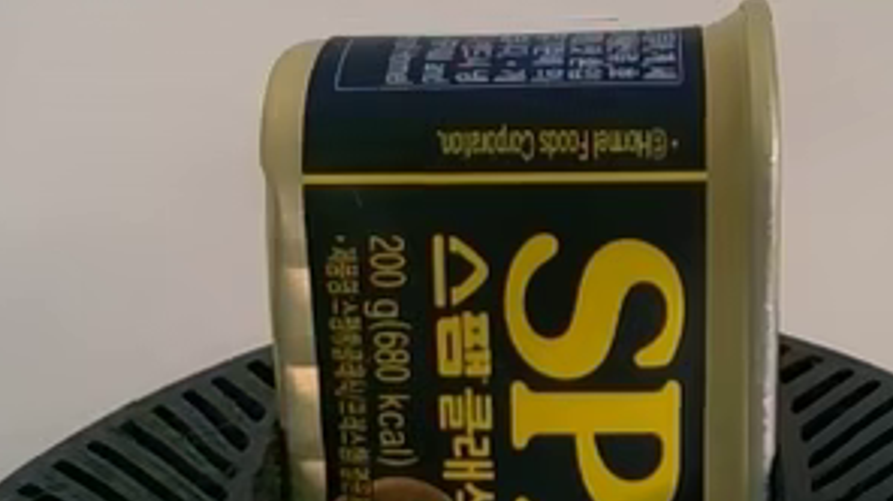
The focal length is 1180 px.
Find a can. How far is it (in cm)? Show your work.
Location: (520, 221)
Edge pixels: (288, 436), (773, 436)
Apparent size = 773 − 288 = 485 px
True size ≈ 4.6 cm
Distance = focal length × true size ÷ apparent size = 1180 × 4.6 ÷ 485 = 11.2 cm
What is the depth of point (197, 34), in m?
0.337
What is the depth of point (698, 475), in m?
0.110
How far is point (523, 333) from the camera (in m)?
0.108
